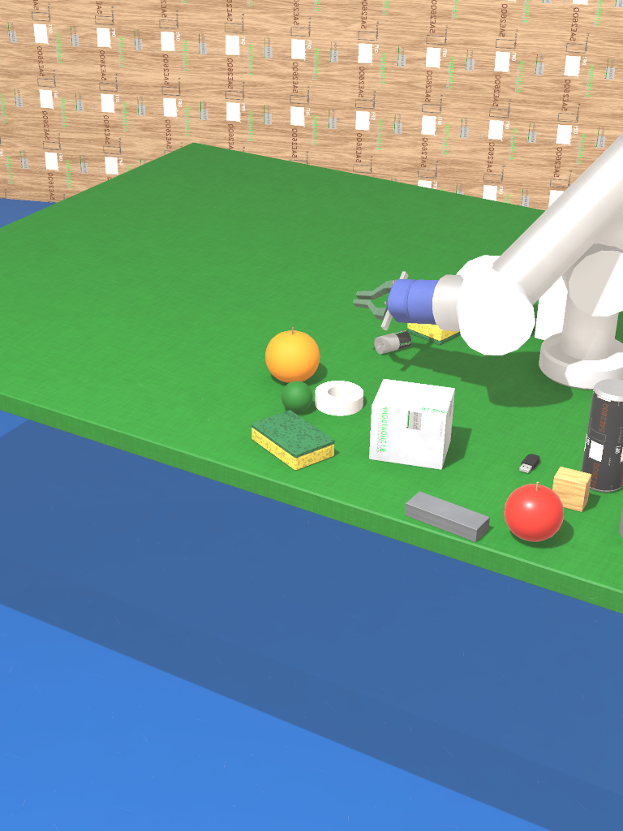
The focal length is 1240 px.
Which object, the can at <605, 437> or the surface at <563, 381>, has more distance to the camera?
The surface at <563, 381>
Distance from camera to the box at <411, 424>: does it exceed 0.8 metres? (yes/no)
Yes
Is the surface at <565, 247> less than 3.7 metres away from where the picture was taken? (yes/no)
Yes
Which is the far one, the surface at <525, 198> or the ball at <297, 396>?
The surface at <525, 198>
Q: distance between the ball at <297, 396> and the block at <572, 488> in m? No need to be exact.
Roughly 0.4 metres
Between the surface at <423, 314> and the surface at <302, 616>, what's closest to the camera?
The surface at <423, 314>
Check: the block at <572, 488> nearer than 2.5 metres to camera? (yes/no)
Yes
